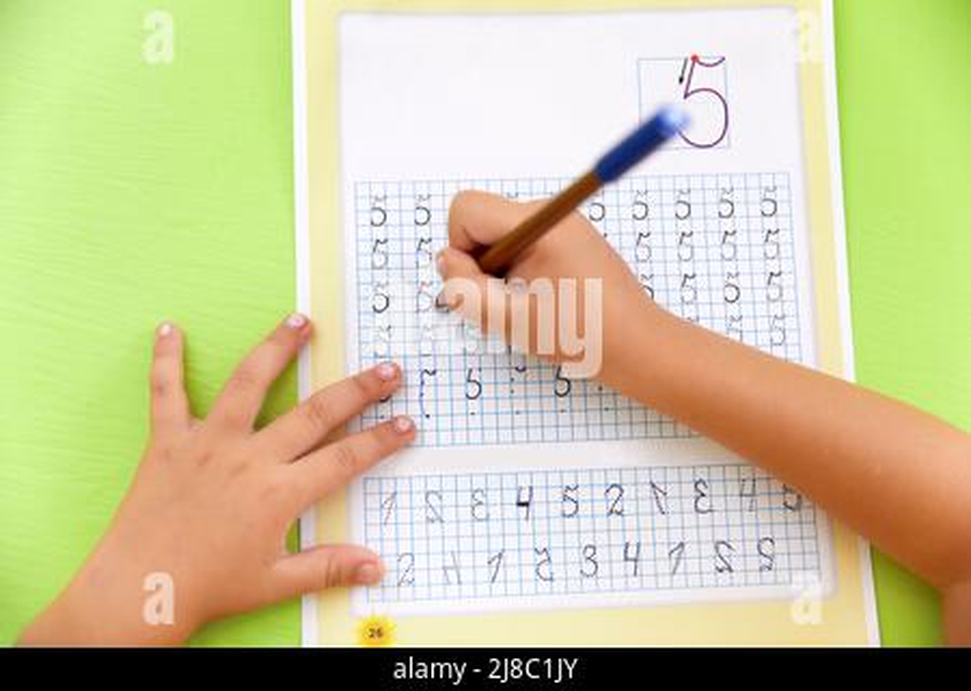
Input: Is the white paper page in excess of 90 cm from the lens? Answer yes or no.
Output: No.
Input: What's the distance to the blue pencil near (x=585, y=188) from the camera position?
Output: Around 49.1 cm.
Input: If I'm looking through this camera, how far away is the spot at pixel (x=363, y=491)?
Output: Around 57.8 cm.
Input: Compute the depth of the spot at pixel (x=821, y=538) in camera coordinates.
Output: Around 58.2 cm.
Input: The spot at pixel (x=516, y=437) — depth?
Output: Around 58.4 cm.
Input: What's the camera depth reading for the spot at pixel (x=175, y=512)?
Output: Around 56.1 cm.
